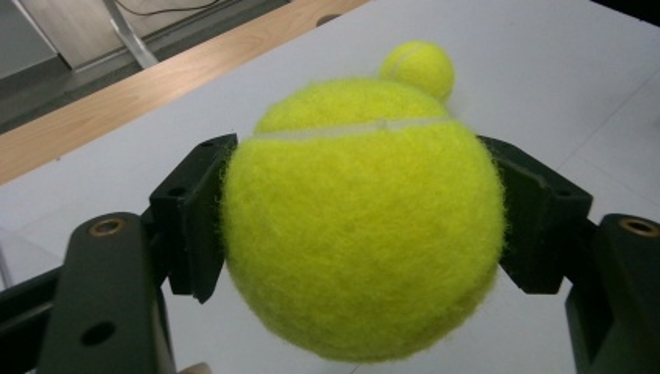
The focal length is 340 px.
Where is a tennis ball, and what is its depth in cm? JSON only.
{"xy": [417, 66], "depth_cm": 27.0}
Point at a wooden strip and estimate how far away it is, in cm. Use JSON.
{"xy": [33, 144], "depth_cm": 34.6}
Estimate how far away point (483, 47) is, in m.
0.376
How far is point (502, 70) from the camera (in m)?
0.353
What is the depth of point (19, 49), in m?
1.343
